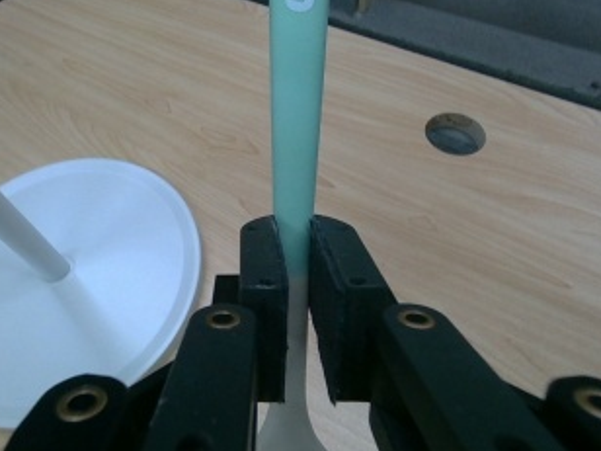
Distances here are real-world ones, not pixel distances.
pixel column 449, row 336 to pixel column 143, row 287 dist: 253 millimeters
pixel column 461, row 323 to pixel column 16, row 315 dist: 298 millimeters
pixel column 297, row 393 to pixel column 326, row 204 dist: 217 millimeters
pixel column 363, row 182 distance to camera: 347 millimeters
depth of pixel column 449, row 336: 68 millimeters
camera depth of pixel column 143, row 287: 283 millimeters
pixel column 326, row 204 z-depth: 336 millimeters
